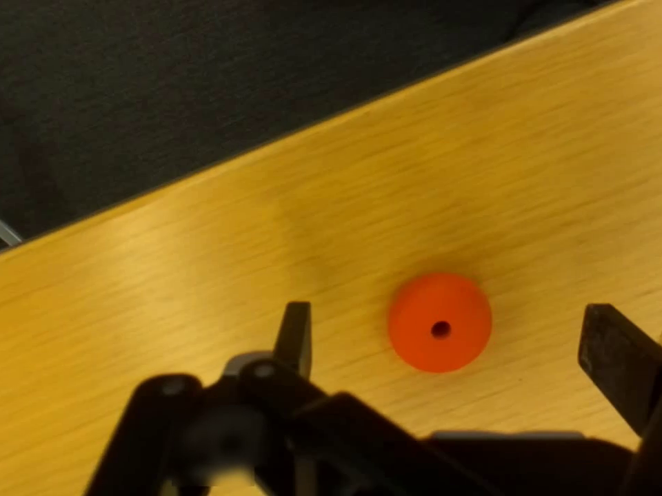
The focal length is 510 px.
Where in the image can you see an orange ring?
[439,324]

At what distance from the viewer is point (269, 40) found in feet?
3.763

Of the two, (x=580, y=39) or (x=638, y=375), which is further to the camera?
(x=580, y=39)

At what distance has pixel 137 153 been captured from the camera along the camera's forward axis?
1.231 meters

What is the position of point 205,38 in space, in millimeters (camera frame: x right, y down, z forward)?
(-279, -469, 1149)

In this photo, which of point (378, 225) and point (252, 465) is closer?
point (252, 465)

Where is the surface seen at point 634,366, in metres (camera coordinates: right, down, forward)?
(0.078, 0.031, 0.127)

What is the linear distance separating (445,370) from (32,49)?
1.298m

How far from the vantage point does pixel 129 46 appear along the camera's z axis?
115.6 centimetres

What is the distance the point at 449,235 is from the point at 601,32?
0.267 ft

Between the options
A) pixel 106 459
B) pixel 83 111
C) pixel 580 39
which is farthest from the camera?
pixel 83 111

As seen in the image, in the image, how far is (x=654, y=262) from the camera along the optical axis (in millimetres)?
185

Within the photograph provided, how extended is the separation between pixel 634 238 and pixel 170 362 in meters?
0.178

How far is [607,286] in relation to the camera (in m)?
0.187

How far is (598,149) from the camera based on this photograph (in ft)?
0.563

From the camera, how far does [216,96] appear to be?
118.8 centimetres

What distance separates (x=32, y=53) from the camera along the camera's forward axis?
1.162 metres

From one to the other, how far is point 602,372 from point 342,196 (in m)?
0.097
